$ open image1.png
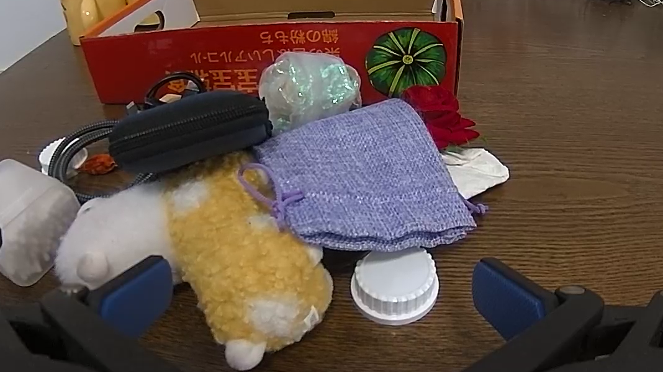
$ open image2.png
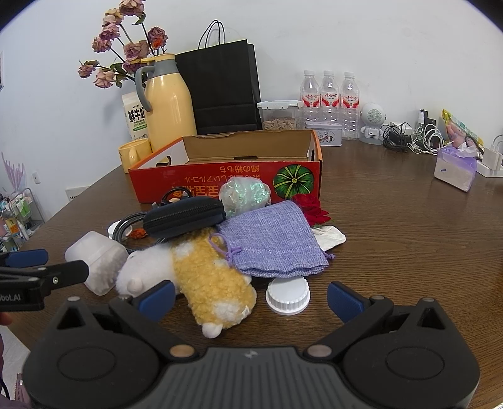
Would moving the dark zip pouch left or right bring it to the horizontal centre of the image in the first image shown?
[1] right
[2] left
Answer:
[1]
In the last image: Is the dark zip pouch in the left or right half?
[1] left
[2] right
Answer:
[1]
